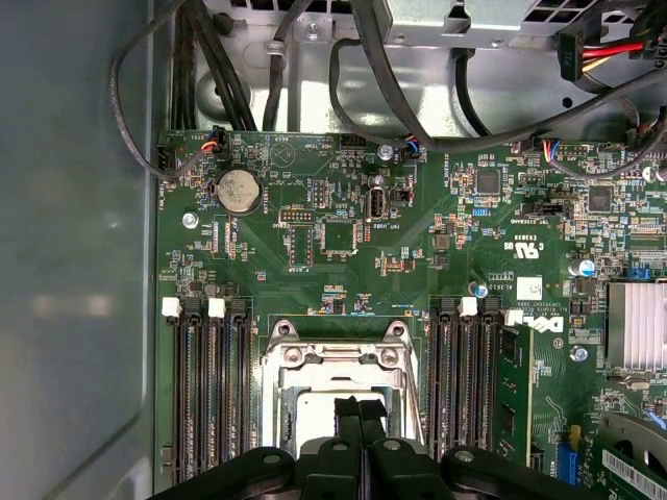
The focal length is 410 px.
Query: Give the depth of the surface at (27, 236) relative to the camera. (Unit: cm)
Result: 11.5 centimetres
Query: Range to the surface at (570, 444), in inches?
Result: 8.1 inches
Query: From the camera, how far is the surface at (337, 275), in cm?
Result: 20.3 centimetres
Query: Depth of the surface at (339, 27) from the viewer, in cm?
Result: 21.5 centimetres
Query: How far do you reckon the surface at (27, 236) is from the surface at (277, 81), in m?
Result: 0.144 metres
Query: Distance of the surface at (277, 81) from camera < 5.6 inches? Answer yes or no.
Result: no
